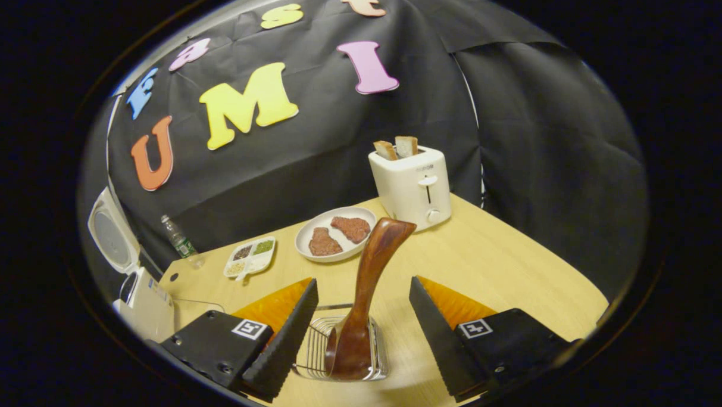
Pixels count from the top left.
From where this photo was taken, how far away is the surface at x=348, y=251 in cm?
34.4 cm
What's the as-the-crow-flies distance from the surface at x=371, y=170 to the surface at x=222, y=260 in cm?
60.1 cm
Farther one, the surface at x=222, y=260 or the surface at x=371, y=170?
the surface at x=371, y=170
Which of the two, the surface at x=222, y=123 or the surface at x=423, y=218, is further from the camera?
the surface at x=222, y=123
